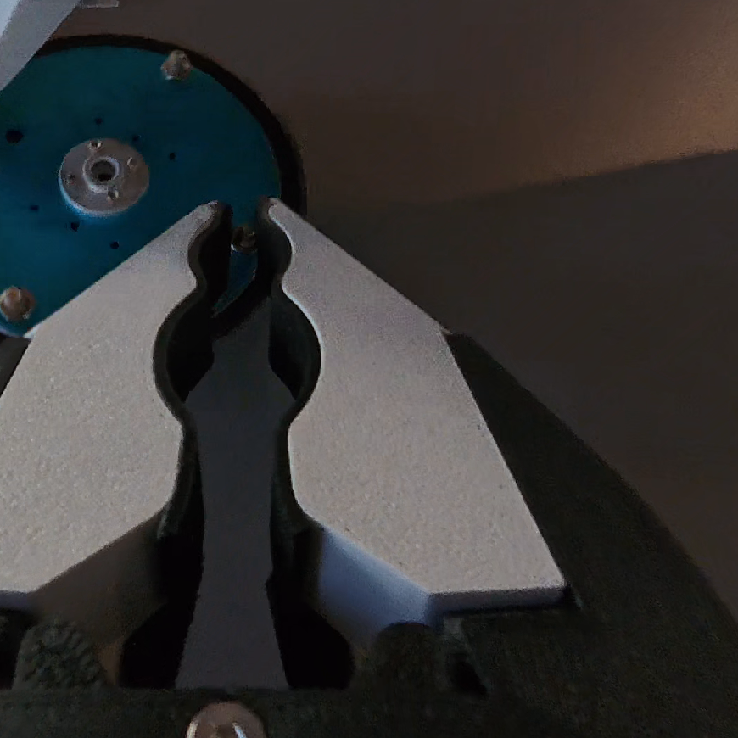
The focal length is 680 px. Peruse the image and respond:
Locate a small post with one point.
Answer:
[243,237]

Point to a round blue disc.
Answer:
(51, 222)

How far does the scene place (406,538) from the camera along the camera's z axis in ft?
0.24

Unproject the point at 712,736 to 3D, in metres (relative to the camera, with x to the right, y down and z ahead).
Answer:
(0.026, 0.028, 0.065)

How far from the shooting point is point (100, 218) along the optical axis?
0.14 m

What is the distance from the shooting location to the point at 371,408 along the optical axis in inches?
3.43

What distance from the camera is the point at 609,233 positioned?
0.687 feet

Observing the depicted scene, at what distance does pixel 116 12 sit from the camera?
0.19 meters

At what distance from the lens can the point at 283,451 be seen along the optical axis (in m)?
0.08

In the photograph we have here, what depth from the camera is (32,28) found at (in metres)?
0.10

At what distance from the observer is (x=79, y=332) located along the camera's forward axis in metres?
0.09
